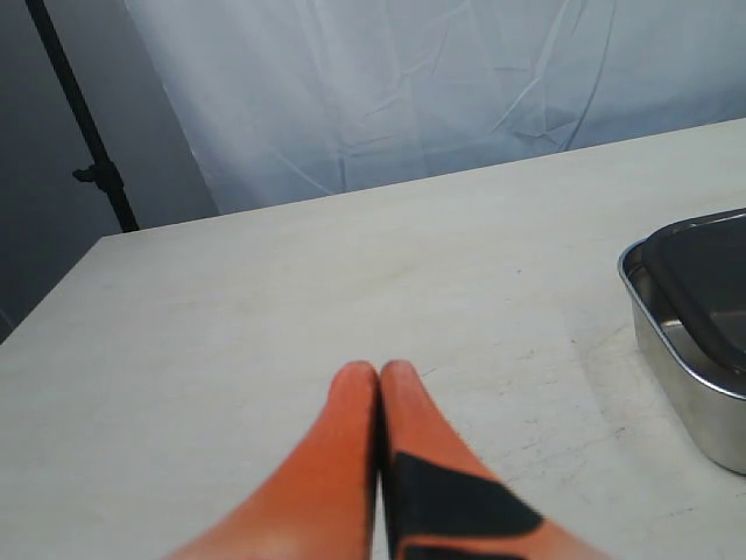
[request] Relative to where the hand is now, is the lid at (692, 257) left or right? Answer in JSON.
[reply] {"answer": "right"}
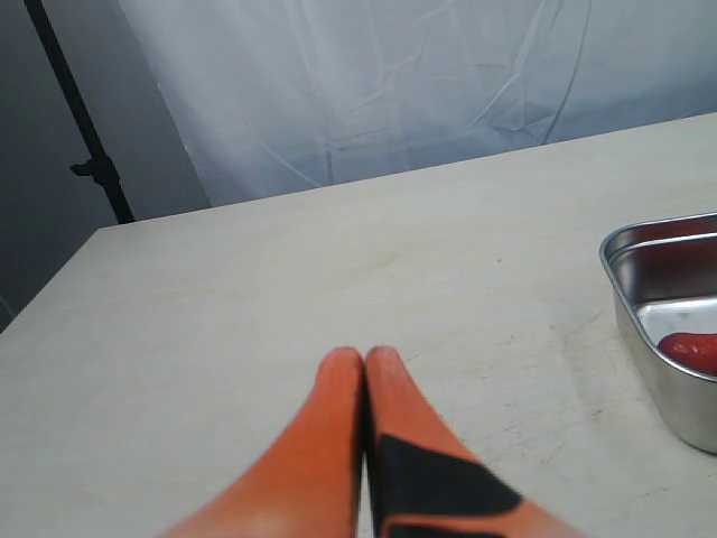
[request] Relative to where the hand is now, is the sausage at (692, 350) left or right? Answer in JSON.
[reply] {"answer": "right"}
